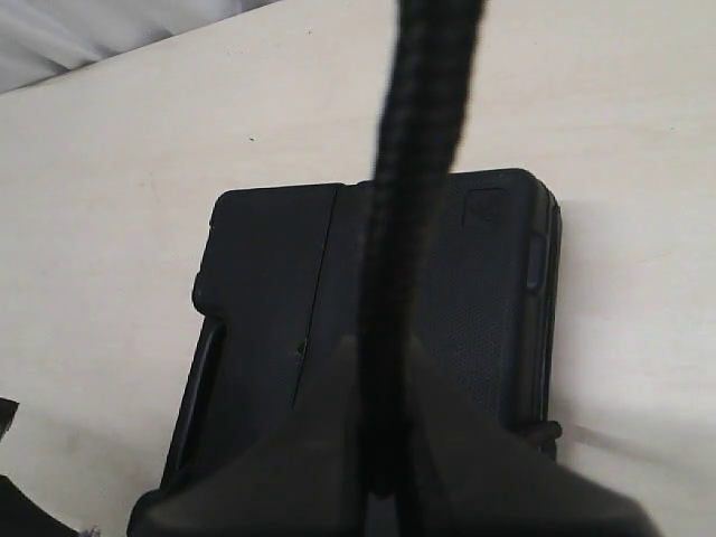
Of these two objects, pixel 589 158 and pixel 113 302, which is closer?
pixel 589 158

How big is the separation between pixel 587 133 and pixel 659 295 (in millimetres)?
94

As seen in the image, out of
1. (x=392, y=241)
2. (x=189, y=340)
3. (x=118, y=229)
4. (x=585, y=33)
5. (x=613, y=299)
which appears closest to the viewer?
(x=392, y=241)

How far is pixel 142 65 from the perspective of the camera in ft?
1.792

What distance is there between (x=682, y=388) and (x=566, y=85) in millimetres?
169

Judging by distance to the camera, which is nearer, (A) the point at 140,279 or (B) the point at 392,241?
(B) the point at 392,241

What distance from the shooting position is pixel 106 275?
1.556 feet

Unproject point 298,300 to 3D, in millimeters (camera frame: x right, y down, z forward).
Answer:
(-29, 27, 271)

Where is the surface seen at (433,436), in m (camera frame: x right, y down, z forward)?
(0.010, 0.026, 0.075)

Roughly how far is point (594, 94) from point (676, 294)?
116 millimetres

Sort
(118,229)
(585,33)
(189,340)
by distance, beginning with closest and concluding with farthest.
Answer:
(585,33), (189,340), (118,229)

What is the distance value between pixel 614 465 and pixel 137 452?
0.311m

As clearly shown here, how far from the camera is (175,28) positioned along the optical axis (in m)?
0.524

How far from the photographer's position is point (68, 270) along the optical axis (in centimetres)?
50.5

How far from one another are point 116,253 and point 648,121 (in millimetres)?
410

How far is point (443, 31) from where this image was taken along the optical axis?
0.060 meters

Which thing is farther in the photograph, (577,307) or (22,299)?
(22,299)

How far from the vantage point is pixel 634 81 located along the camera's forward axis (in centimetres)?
29.2

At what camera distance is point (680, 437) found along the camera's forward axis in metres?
0.235

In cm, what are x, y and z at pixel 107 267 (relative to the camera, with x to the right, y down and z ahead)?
(-21.3, 1.9, 47.7)

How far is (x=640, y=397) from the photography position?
248mm

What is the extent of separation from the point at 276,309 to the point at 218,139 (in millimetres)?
227

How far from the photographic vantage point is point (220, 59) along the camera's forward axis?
48.4 cm
